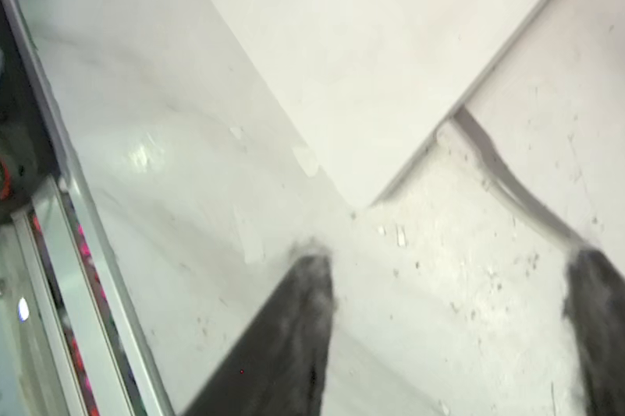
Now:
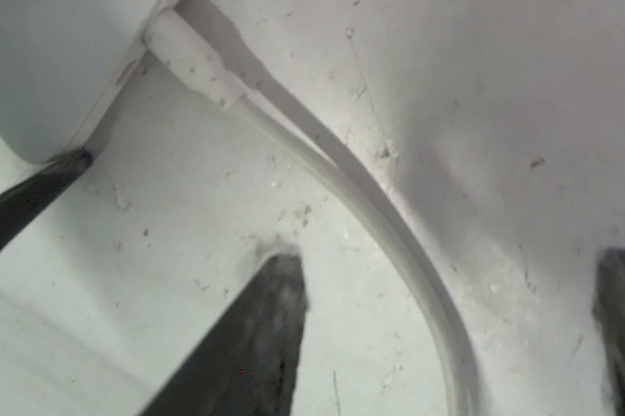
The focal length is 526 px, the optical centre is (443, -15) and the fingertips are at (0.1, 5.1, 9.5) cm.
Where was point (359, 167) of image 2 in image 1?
[571, 231]
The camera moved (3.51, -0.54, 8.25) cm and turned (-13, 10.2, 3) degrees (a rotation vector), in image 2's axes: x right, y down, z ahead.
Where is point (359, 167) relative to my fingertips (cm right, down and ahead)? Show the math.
In image 1: (571, 231)
Lens distortion: small
Without the rotation = (571, 231) rotated by (13, -10.2, -3) degrees = (477, 89)
Parallax in x = 477 - 359 = 118 px
Pixels from centre = 477 - 443 = 34 px
Depth = (focal length * move right - pixels from centre * move ahead) / parallax = (526 * 3.51 - 34 * 8.25) / 118 = (1846.26 - 280.5) / 118 = 1565.76 / 118 = 13.3 cm
Right of the camera ~ -2.1 cm
Down from the camera ~ 4.3 cm
From the fingertips = (right, down, depth) - fingertips = (-2.1, 4.3, 13.3) - (0.1, 5.1, 9.5) = (-2.2, -0.8, 3.8) cm
If I closed now, would that point be between the fingertips? no
